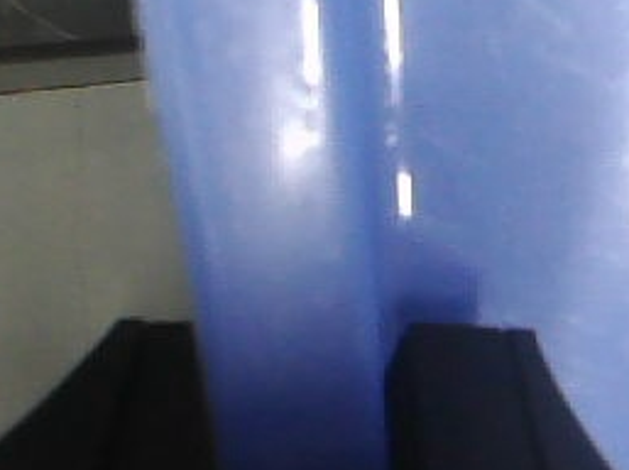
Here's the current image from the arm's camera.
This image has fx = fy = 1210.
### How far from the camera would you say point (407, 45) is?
12.1cm

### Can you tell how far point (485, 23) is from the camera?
12.0cm

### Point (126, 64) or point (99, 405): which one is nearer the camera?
point (99, 405)

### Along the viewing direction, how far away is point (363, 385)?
9.8cm

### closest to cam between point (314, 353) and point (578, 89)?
point (314, 353)

